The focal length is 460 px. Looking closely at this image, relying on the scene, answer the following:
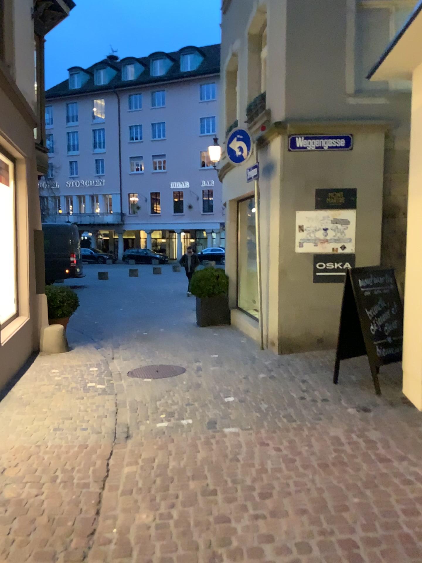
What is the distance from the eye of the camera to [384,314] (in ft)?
15.8

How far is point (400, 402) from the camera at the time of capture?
425cm

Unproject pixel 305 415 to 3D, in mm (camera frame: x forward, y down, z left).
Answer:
(3969, 1200, -817)

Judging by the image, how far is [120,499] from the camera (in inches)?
106

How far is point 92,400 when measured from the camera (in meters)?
4.54

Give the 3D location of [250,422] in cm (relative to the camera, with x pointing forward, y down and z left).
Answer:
(387, 122, -34)

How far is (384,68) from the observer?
4.14 m

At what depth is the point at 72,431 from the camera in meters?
3.77

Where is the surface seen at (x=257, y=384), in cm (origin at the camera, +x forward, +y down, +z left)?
(481, 114, -49)

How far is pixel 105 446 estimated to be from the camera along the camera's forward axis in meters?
3.47

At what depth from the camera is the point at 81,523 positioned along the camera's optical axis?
96.0 inches

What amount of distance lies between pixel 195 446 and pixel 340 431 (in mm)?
1139

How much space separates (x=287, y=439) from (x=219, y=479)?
2.59ft

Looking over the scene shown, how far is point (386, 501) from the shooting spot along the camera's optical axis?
8.36 feet

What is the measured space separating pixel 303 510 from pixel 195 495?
0.62 m
